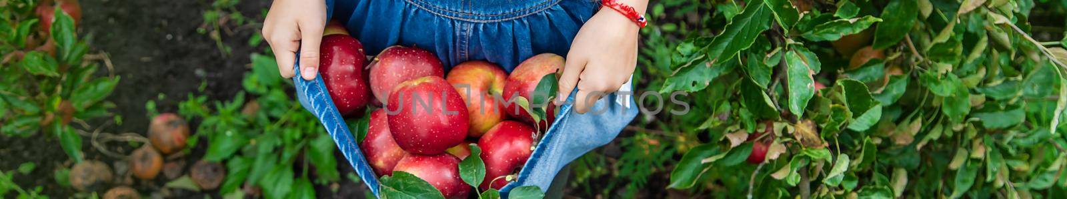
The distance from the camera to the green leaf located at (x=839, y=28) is 0.74m.
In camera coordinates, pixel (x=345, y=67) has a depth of 0.77m.
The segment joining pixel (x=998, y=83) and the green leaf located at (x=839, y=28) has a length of 0.19m.
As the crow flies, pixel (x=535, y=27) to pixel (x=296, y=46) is 0.20m.
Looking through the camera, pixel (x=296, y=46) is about 0.73m away.
